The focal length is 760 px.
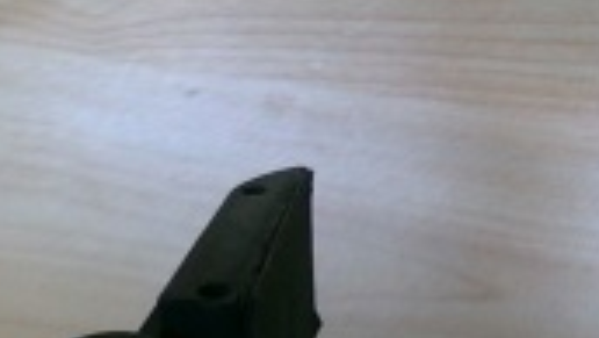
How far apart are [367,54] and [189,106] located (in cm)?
4.7

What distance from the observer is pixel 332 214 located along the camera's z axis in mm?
195

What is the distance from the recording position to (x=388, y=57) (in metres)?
0.179

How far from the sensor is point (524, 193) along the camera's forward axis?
182mm

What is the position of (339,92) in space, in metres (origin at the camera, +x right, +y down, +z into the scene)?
(0.010, -0.019, 0.184)

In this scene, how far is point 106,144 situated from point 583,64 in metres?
0.121

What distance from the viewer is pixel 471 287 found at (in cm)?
19.3

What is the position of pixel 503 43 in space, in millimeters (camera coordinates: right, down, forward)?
(48, -29, 171)

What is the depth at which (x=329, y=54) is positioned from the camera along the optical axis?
0.182m

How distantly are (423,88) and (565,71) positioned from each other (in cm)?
3.4

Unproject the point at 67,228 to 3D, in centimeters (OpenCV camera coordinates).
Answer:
(-6.1, 1.6, 21.5)

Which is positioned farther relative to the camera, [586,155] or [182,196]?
[182,196]

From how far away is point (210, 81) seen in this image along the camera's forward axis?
191 mm

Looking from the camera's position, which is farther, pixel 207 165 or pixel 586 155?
pixel 207 165

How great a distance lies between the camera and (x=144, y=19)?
0.190 metres

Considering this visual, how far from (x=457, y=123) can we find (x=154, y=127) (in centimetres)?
7.6

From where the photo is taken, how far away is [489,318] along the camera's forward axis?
0.640ft

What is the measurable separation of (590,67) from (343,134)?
0.201ft

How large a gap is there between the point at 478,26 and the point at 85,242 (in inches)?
4.71

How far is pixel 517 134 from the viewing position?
0.582 ft
